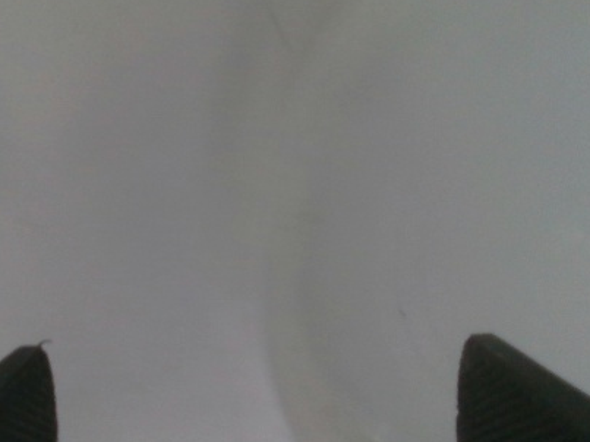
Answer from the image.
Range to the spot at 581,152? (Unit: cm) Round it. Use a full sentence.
The spot at 581,152 is at a depth of 17 cm.

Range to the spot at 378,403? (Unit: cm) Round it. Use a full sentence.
The spot at 378,403 is at a depth of 18 cm.

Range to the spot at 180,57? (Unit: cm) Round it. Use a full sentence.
The spot at 180,57 is at a depth of 15 cm.

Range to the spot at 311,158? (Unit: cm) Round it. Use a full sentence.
The spot at 311,158 is at a depth of 15 cm.

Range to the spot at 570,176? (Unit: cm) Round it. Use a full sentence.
The spot at 570,176 is at a depth of 17 cm.

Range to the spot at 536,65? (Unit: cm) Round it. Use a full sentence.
The spot at 536,65 is at a depth of 16 cm.

